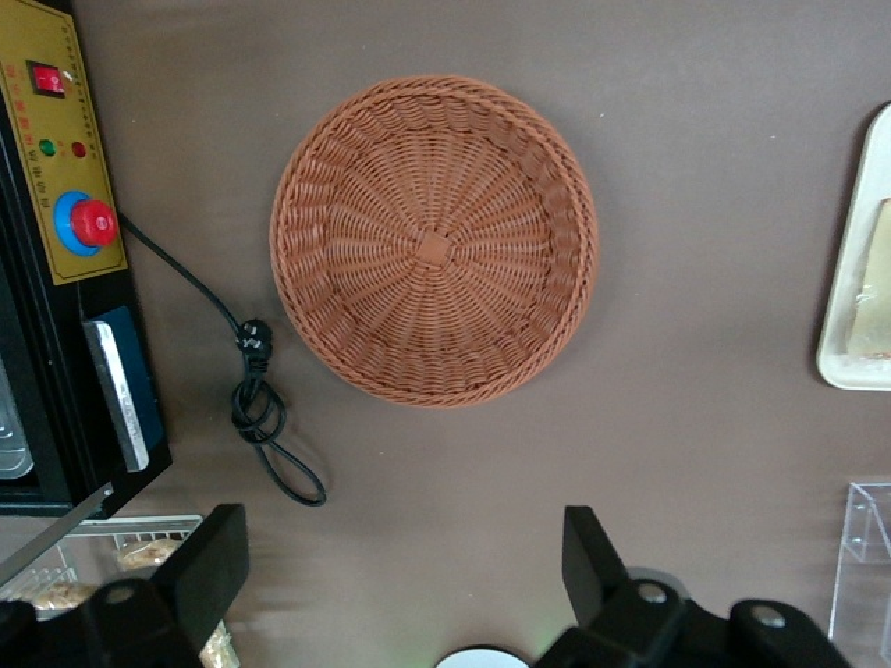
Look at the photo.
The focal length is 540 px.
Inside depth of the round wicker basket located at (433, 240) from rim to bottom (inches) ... 1.8 in
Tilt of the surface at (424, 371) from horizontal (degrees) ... 52 degrees
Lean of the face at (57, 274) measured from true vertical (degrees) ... 2 degrees
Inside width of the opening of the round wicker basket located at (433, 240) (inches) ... 10.8 in
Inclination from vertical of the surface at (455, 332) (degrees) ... 89 degrees
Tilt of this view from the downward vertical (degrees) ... 18 degrees
